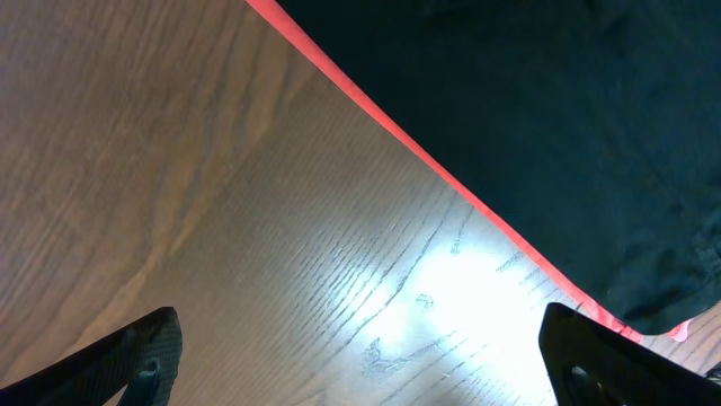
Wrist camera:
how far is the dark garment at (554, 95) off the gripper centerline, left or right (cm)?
That's 14.1 centimetres to the right.

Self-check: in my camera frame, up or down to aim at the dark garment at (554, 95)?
The answer is up.

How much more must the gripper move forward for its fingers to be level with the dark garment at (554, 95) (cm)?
Roughly 19.9 centimetres.

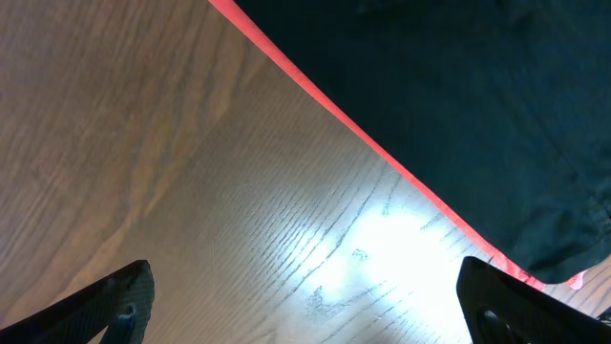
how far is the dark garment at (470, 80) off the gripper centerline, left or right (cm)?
That's 14.1 centimetres to the right.

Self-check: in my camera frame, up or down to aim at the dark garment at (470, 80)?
The answer is up.

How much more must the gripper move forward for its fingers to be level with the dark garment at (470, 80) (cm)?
Roughly 19.9 centimetres.

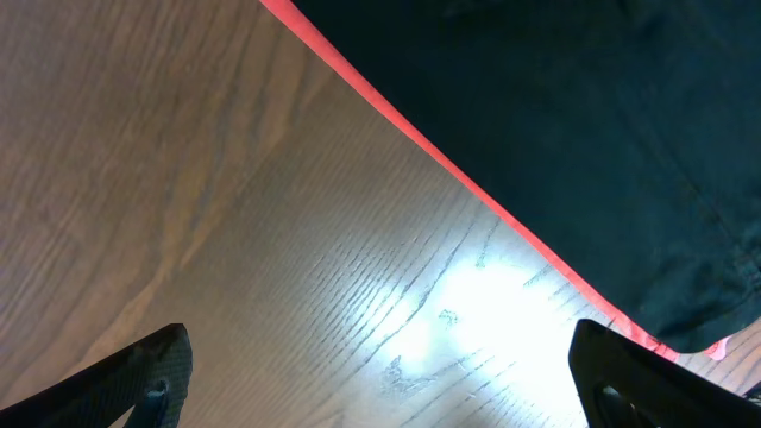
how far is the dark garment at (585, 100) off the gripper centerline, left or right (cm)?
That's 14.1 centimetres to the right.

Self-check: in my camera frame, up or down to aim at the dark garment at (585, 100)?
The answer is up.

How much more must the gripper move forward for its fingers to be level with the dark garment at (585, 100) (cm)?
Roughly 19.9 centimetres.

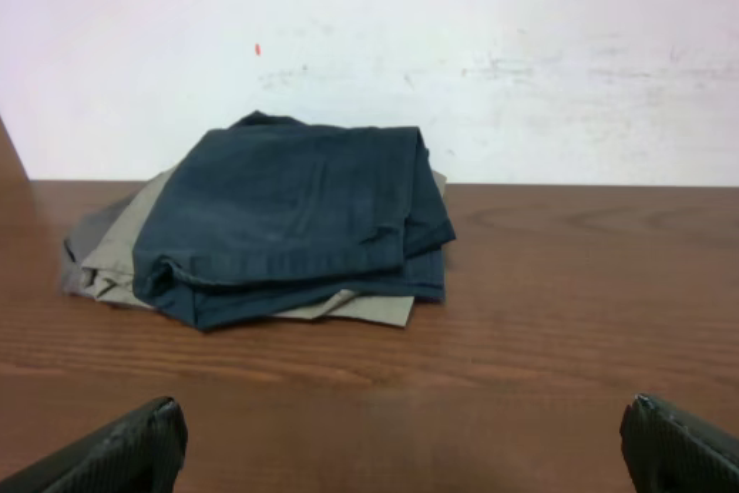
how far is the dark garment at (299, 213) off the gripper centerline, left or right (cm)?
That's 9.1 centimetres to the left.

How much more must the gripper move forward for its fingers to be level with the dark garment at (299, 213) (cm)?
Roughly 29.9 centimetres.

